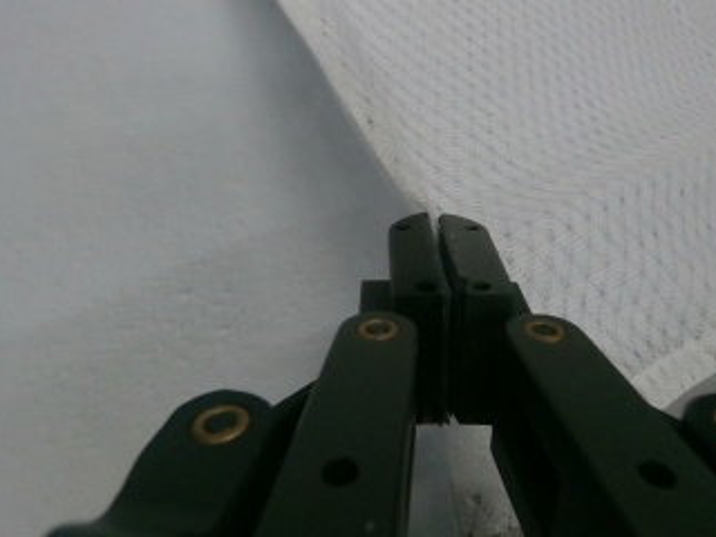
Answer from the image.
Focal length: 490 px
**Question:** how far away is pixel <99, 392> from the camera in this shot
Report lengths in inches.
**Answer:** 4.2in.

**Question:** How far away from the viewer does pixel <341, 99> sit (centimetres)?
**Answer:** 14.3cm.

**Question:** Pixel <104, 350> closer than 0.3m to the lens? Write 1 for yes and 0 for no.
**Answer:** 1

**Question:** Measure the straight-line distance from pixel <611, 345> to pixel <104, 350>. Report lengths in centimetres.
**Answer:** 13.2cm.

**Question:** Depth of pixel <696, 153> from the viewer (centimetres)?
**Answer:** 17.8cm.

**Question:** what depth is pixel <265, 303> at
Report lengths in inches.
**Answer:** 4.8in.

